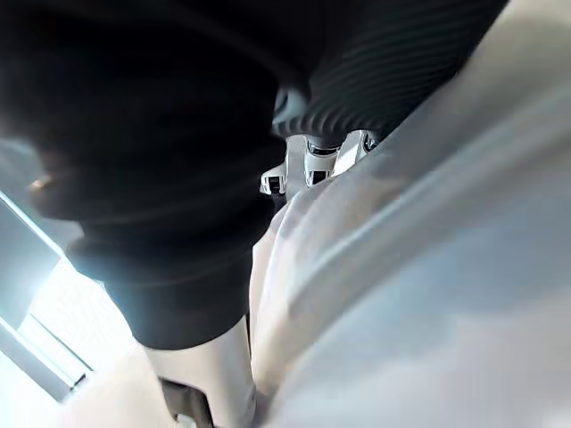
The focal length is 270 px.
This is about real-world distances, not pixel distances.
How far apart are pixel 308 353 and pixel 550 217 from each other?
82 millimetres

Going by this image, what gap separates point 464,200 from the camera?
0.08 meters

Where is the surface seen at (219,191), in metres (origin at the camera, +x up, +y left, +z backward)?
(0.007, 0.012, -0.057)

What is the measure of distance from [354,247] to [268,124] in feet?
0.20

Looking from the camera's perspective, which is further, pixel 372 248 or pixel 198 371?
pixel 372 248

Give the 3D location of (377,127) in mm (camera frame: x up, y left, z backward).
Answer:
(34, -35, -95)

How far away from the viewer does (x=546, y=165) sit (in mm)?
74

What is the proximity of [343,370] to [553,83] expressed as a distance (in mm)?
104

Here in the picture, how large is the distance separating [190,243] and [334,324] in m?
0.06

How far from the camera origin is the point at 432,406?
0.223 feet

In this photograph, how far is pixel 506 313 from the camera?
0.07 meters

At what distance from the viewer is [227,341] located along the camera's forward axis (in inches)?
2.94

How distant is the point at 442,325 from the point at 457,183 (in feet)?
0.14

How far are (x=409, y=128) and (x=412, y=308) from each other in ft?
0.19

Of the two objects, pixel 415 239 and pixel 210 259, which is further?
pixel 415 239

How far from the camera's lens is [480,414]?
0.199 ft

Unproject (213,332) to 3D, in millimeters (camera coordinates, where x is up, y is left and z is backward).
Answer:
(-29, 17, -71)

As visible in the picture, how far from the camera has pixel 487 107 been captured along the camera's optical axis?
0.08 metres

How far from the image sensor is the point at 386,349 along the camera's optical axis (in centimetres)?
8.3

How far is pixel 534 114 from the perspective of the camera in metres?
0.07

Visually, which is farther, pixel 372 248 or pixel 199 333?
pixel 372 248
